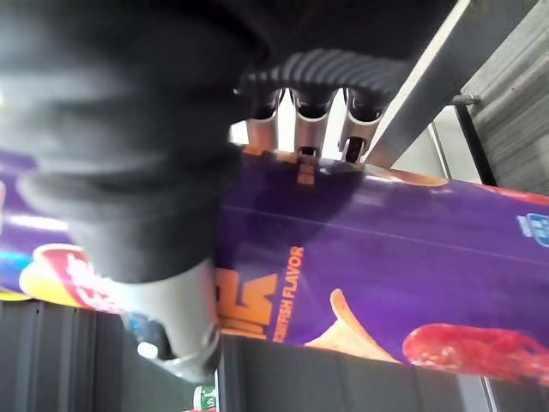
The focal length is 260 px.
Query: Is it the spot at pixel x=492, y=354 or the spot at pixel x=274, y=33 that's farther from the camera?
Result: the spot at pixel x=492, y=354
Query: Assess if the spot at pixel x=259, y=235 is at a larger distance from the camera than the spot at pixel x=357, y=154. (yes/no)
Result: no
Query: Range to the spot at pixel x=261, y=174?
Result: 91 mm
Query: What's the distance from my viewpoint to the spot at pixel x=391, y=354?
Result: 90 mm
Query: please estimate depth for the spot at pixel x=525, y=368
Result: 83 mm
